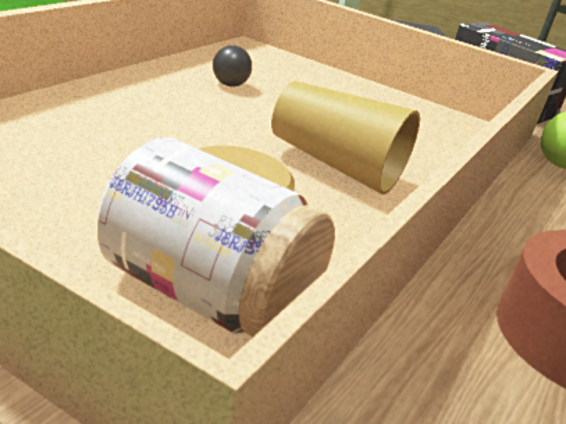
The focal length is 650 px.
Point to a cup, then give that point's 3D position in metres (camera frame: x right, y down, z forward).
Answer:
(348,132), at (0.051, -0.062, 0.511)

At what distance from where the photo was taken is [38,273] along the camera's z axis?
0.873ft

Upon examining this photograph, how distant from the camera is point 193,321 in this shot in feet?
1.189

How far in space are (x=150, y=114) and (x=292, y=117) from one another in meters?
0.145

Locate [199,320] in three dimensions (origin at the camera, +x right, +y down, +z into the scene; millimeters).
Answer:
(-47, 62, 364)

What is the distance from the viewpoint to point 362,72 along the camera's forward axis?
0.801 m

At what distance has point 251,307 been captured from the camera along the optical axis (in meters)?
0.316

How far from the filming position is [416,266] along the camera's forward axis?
43.9cm

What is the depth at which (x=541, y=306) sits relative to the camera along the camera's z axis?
374 millimetres

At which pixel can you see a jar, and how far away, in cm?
(212,235), 31.9 cm

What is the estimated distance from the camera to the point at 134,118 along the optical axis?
0.584 meters

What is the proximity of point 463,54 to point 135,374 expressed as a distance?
0.592 meters

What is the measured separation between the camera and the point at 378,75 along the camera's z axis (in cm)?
79.1

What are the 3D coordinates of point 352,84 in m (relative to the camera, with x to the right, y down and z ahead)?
(0.082, -0.152, 0.775)
